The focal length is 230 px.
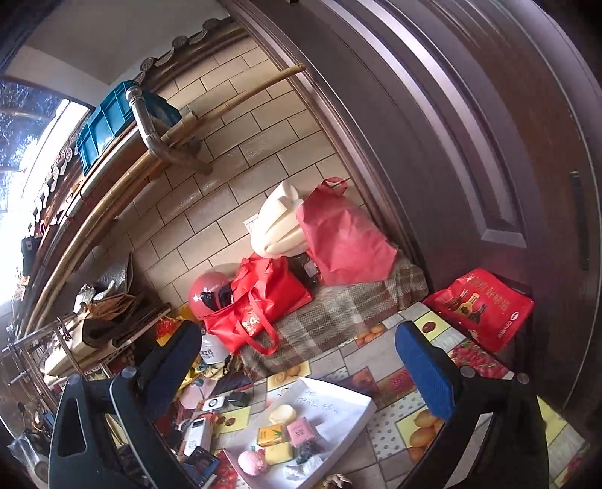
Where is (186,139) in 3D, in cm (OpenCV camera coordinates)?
(-38.4, -39.6, 66.0)

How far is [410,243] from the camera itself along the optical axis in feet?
2.503

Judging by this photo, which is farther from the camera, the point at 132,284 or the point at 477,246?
the point at 132,284

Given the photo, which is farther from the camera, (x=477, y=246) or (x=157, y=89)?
(x=157, y=89)

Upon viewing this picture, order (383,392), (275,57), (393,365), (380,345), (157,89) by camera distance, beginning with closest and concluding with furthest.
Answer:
(383,392)
(393,365)
(380,345)
(275,57)
(157,89)

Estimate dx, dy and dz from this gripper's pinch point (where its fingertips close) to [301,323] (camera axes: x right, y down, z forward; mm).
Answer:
(10, 201, 648)

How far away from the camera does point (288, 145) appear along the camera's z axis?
1.009 m

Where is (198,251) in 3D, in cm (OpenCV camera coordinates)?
(-50.6, -1.7, 109.2)

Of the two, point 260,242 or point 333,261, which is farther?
point 260,242

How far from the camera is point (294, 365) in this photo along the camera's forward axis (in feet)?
2.668

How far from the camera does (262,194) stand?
104.8 centimetres

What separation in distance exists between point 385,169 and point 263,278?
53.4 cm

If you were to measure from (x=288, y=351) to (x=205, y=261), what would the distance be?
2.011ft

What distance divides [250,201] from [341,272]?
0.571 m

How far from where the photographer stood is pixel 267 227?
0.809m

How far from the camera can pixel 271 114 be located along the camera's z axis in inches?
38.63

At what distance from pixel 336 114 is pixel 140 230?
1145 mm

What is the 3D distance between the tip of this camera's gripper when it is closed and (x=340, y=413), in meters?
0.436

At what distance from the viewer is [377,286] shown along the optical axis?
0.704 metres

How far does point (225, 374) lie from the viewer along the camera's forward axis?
848 millimetres

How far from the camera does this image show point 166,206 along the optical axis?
1.057 m

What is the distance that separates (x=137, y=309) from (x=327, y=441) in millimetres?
1054

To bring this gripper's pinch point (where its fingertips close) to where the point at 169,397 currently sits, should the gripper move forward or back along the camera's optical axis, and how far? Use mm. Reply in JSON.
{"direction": "back", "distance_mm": 61}

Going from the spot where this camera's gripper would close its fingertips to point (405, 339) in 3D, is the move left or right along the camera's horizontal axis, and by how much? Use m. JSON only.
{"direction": "right", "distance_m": 0.050}

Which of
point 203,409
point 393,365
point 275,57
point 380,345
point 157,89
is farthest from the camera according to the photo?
point 157,89

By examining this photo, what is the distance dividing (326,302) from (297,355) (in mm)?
240

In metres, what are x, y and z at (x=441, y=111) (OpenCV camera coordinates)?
(0.383, -0.384, 0.443)
